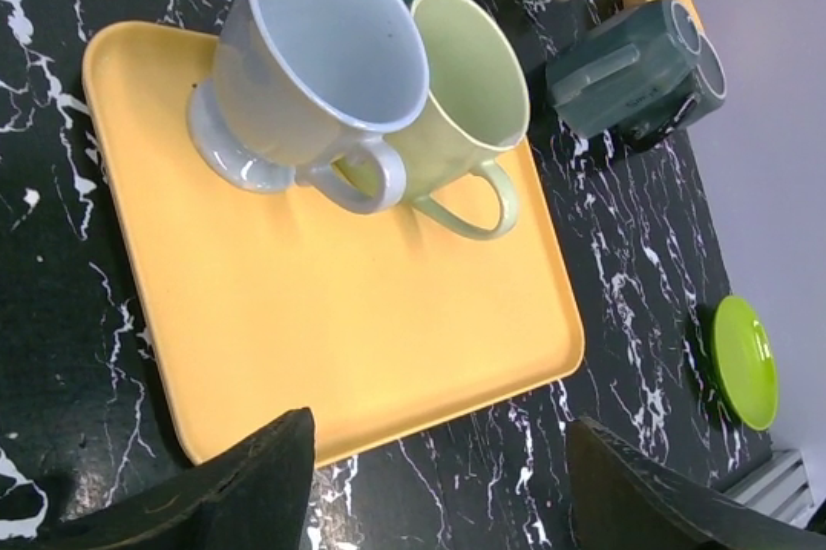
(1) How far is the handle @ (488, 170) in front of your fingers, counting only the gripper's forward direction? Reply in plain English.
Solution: In the pointing direction, the distance still to close between the jaws and the handle @ (488, 170) is 20.1 centimetres.
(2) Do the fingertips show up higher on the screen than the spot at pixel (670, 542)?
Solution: Yes.
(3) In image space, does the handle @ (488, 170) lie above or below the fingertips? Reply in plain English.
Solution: The handle @ (488, 170) appears above the fingertips in the image.
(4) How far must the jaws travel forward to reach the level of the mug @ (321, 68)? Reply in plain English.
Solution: The remaining forward travel before the fingers are even with the mug @ (321, 68) is 21.2 centimetres.
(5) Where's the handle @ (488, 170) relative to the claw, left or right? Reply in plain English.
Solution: To center on the handle @ (488, 170), the arm must translate right.
